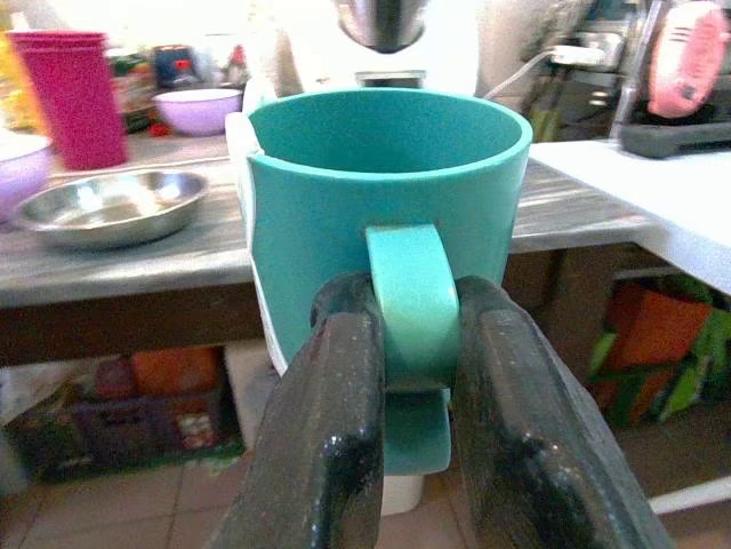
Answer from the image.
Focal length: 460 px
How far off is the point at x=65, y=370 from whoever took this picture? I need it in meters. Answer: 0.938 m.
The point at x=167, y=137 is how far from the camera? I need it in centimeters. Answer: 81.8 cm.
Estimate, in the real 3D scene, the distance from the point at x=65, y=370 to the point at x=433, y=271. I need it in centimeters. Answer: 107.5 cm.
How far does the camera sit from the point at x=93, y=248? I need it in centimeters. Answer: 38.8 cm.
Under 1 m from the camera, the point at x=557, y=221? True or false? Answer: True.
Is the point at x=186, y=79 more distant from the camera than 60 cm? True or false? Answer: True.
